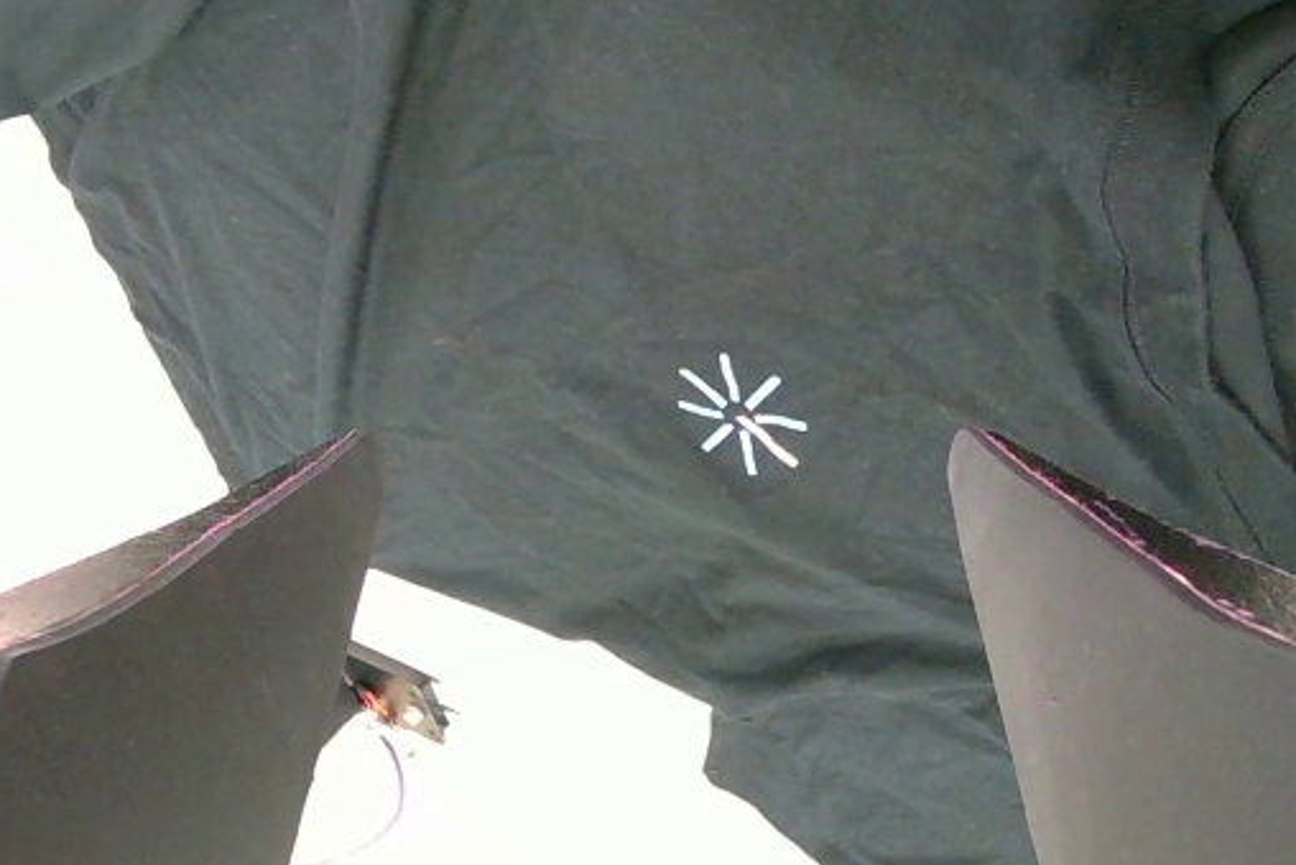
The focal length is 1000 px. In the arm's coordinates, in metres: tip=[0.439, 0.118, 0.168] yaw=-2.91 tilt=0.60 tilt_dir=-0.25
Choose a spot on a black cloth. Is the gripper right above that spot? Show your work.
Black cloth: pixel (491, 67)
Where the gripper would land: (961, 121)
Offset right in the picture ~ -0.159 m
Offset up in the picture ~ -0.018 m (measured in the arm's xy plane; from this camera angle, the point appears above the landing spot)
Picture right, in the arm's axes = (cos(yaw), sin(yaw)) = (cos(-2.91), sin(-2.91)) = (-0.973, -0.230)
Picture up, in the arm's axes = (-sin(yaw), cos(yaw)) = (0.230, -0.973)
Move = offset right * picture right + offset up * picture up = -0.159 * (-0.973, -0.230) + (-0.018) * (0.230, -0.973) = (0.151, 0.054) m
New position = tip + move = (0.439, 0.118) + (0.151, 0.054) = (0.590, 0.172) m
Length of the move = sqrt(0.151**2 + 0.054**2) = 0.160 m
Lined up (within 0.02 m)? 0.160 >= 0.02, so no
